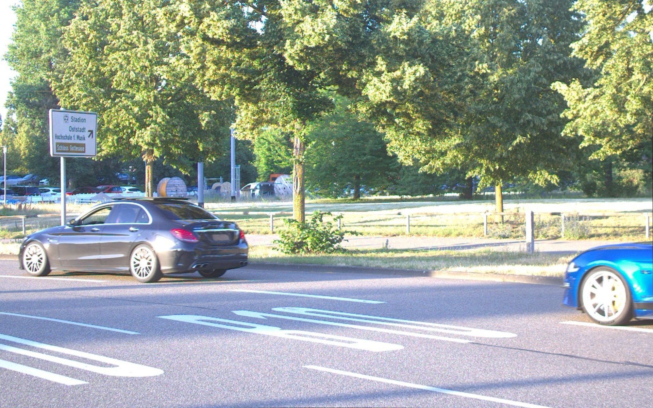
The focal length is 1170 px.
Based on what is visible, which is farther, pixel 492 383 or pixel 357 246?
pixel 357 246

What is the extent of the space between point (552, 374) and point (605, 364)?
30.0 inches

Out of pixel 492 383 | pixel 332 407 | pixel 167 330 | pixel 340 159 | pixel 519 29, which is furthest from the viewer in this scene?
pixel 340 159

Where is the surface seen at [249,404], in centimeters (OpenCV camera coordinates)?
(-52, 143, 819)

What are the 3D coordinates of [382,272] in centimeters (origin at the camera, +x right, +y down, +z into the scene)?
(107, 132, 2140)

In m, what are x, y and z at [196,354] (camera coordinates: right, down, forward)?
(-1.15, 1.39, 10.48)

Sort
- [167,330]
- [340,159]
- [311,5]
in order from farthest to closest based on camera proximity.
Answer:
[340,159] > [311,5] > [167,330]

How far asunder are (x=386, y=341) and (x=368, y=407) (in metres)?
3.56

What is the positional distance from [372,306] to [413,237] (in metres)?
15.1

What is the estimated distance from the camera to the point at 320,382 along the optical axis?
919 centimetres

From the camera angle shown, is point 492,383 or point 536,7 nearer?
point 492,383

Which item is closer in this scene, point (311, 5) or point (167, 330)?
point (167, 330)

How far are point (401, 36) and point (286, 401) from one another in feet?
54.7

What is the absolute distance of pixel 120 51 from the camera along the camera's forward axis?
39.0 m

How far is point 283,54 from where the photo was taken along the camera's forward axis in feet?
84.6

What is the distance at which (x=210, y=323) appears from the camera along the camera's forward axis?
43.1 ft

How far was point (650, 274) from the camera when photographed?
501 inches

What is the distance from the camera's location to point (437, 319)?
13.7 m

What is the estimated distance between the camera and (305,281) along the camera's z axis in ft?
63.2

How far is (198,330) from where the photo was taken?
1245 cm

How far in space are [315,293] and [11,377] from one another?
797cm

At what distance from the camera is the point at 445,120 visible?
26.7 meters

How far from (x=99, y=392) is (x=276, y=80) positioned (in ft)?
59.7
